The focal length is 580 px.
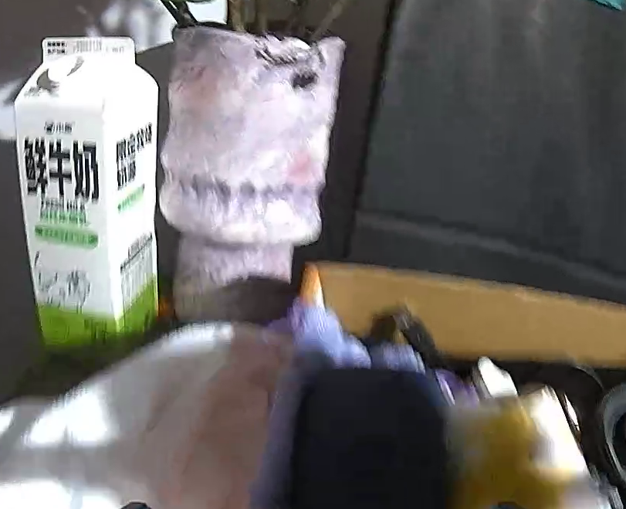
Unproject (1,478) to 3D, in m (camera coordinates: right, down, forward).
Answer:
(-0.144, 0.095, 0.221)

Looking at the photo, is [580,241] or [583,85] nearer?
[583,85]

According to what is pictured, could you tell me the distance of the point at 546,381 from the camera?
1.166 ft

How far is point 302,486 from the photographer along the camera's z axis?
220 millimetres

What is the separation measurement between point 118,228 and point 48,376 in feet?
0.400

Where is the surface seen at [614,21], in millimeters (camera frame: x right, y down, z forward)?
(189, -160, 316)

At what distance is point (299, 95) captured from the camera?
0.357m

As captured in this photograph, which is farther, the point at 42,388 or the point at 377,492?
the point at 42,388

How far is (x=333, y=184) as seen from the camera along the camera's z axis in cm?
40.9

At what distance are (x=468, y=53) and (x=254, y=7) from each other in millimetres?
140

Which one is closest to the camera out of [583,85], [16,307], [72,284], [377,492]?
[377,492]

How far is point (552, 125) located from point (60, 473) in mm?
347

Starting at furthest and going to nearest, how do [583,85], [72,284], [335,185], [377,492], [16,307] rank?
[16,307] → [335,185] → [72,284] → [583,85] → [377,492]

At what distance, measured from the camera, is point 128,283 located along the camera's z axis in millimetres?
386

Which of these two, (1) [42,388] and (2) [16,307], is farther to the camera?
(2) [16,307]

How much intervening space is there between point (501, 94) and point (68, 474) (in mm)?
328

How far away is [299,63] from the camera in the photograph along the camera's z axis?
344mm

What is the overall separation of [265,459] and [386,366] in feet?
0.283

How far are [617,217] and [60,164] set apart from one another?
364 mm

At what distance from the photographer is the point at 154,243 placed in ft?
1.394

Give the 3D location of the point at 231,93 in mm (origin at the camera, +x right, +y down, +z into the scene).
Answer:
(-50, -102, 348)

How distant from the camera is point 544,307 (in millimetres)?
363

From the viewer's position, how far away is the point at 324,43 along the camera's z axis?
13.74 inches
